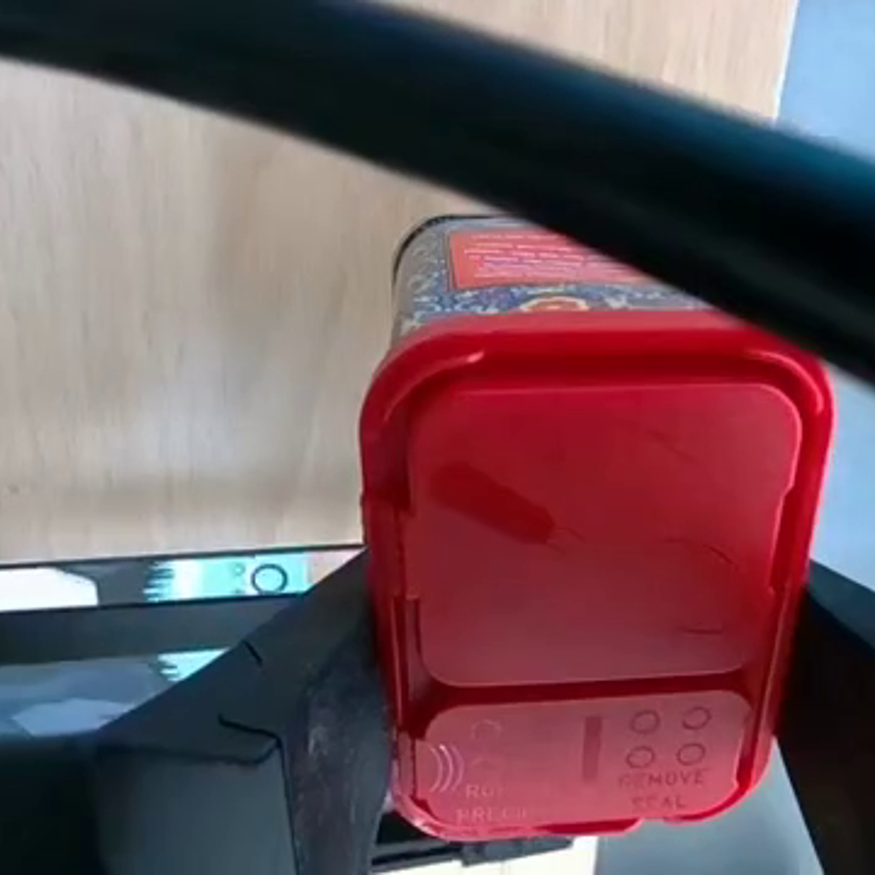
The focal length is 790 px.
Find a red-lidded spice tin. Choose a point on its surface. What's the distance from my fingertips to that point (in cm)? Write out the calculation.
Where the fingertips would meet: pixel (578, 575), depth ~ 10.9 cm
Red-lidded spice tin: pixel (579, 618), depth ~ 8.0 cm
Forward = object depth - fingertip depth = 8.0 - 10.9 = -2.9 cm
Right of the fingertips ~ -0.3 cm
Down from the fingertips ~ -0.1 cm
Total distance = sqrt(forward**2 + right**2 + down**2) = sqrt((-2.9)**2 + (-0.3)**2 + (-0.1)**2) = 2.9 cm
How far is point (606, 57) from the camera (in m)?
0.16
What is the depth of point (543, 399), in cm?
7.1
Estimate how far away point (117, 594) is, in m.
0.17
